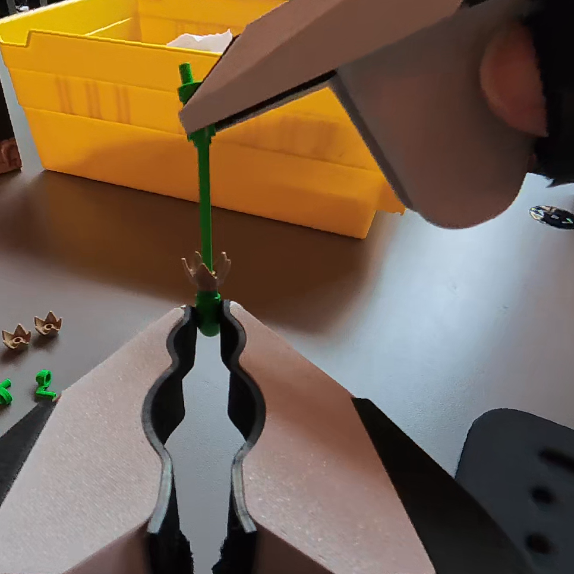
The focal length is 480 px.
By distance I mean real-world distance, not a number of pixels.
[request] Tell me how far it is between the spot at pixel [318, 424] and the spot at pixel [60, 570].
[reply] The straight-line distance between the spot at pixel [318, 424] and the spot at pixel [60, 570] is 4.9 cm.
[request] How far is the spot at pixel [554, 124] located from the spot at pixel [473, 548]?
[reply] The spot at pixel [473, 548] lies at a distance from the spot at pixel [554, 124] of about 7.8 cm.
[request] Camera distance of the spot at pixel [170, 123]?
[reply] In this image, the depth of the spot at pixel [170, 123] is roughly 33.0 cm.
